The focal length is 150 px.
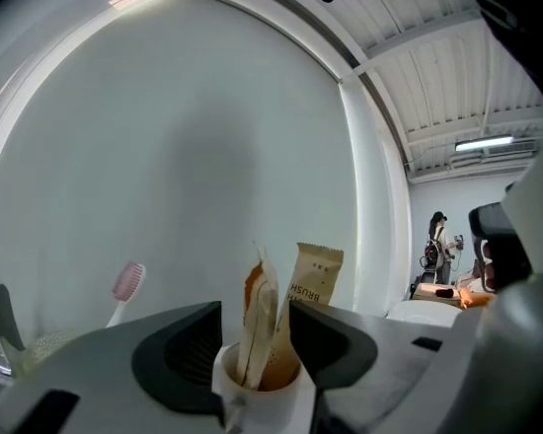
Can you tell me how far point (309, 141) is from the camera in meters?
0.63

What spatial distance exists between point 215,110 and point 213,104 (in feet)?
0.09

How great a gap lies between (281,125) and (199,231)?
48.4cm

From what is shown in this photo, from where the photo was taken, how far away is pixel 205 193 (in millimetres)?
325

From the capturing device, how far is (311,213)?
0.56 m

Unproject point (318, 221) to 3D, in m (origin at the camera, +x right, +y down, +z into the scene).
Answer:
(0.187, 0.016, 0.587)

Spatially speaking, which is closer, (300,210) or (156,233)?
(156,233)

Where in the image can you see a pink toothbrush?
(125, 283)

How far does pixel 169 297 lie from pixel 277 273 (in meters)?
0.29

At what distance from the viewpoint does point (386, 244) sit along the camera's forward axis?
817 millimetres

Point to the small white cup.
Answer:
[261, 401]

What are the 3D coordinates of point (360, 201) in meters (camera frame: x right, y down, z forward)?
(0.607, -0.110, 0.952)

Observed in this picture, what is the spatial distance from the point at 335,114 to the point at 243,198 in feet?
3.28

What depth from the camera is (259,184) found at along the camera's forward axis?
425 mm

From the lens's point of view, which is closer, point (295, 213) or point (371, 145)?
point (295, 213)

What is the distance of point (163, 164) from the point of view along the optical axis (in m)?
0.27

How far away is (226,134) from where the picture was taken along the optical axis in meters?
0.38

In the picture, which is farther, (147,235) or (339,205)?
(339,205)

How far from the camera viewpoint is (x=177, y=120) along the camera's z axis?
29.5 centimetres
